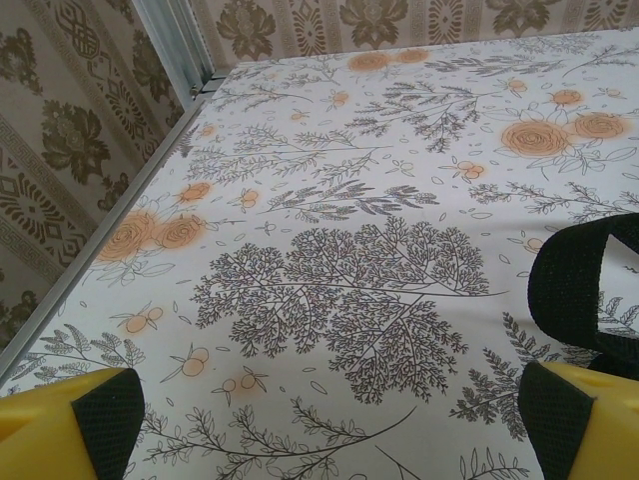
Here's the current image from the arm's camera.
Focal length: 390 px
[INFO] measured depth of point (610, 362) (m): 0.15
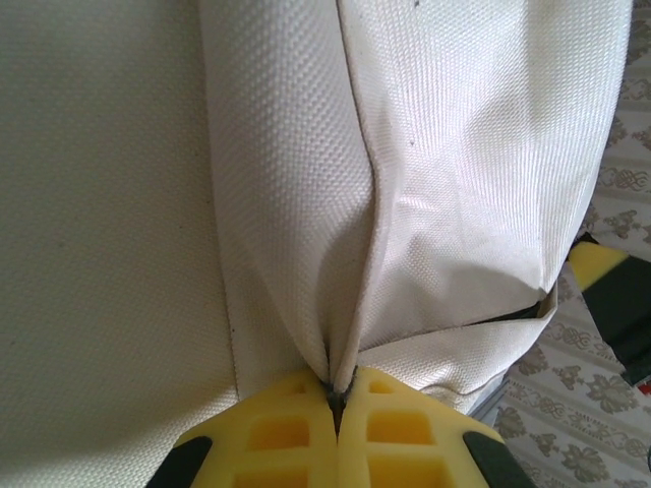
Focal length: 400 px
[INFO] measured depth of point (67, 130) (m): 0.08
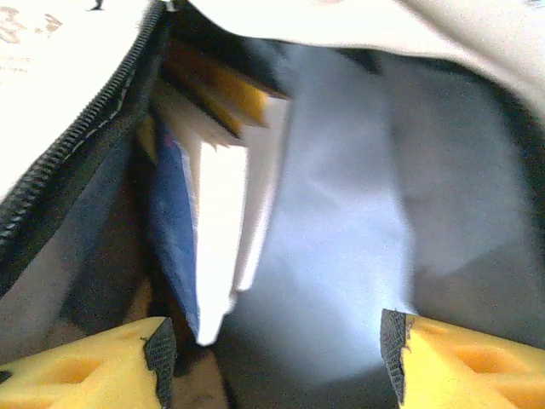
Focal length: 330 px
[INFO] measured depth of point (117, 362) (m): 0.07
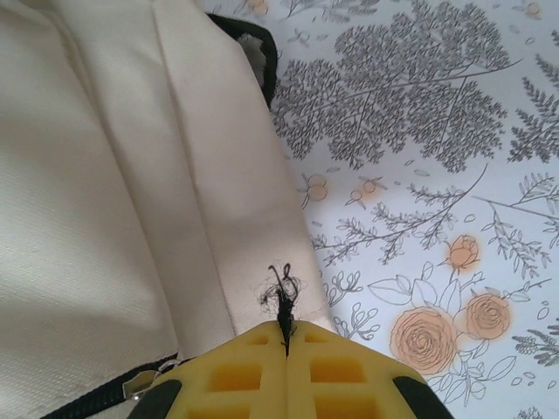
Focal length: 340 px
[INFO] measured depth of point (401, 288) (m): 0.19
